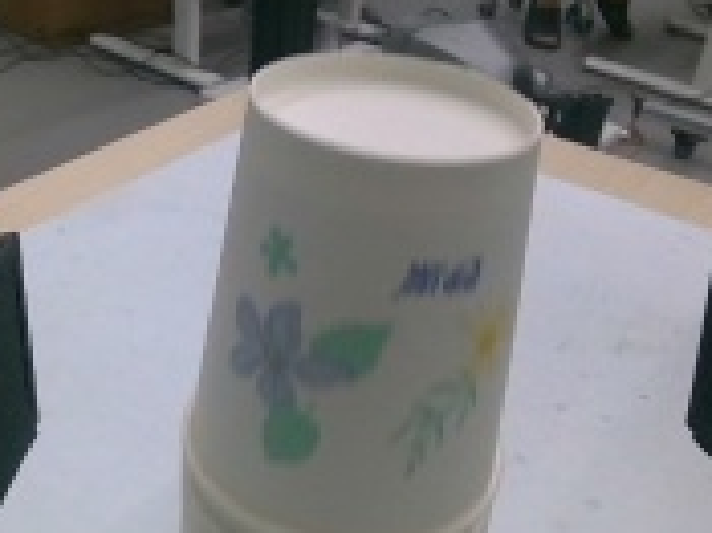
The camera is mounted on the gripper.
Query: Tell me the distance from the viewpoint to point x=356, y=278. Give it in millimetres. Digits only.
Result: 148
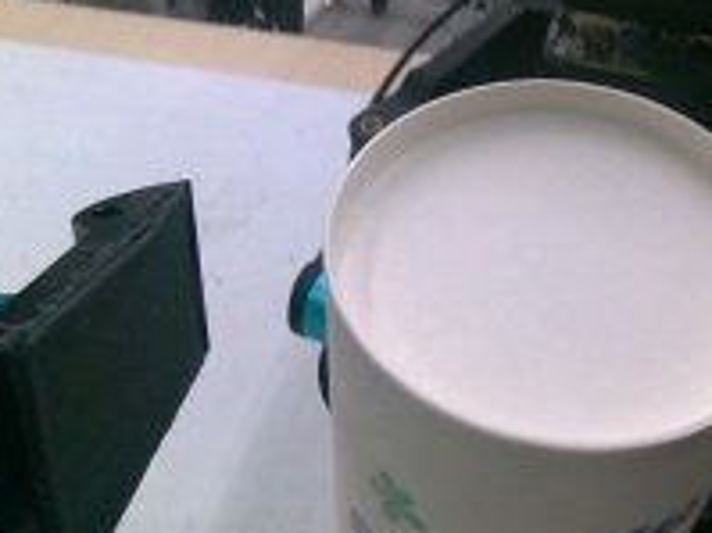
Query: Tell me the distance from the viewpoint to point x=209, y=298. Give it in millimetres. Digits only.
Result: 332
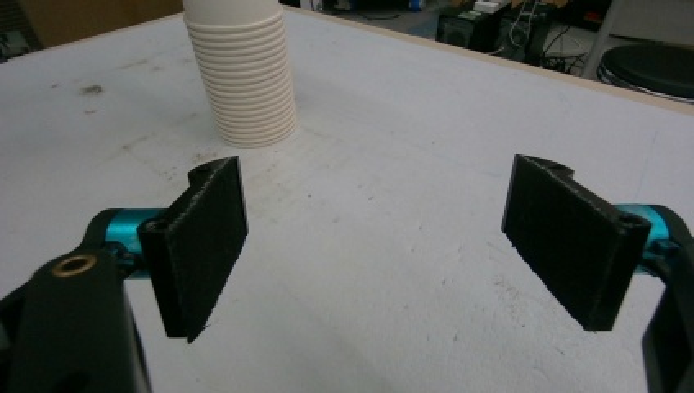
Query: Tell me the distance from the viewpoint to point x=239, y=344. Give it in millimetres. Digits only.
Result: 179
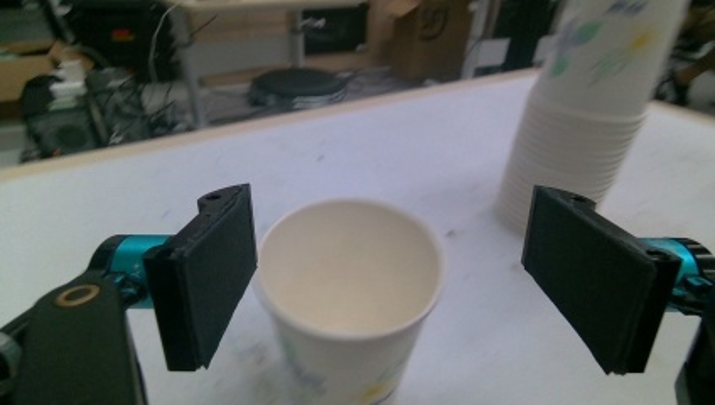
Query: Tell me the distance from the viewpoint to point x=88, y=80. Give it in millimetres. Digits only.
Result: 1348
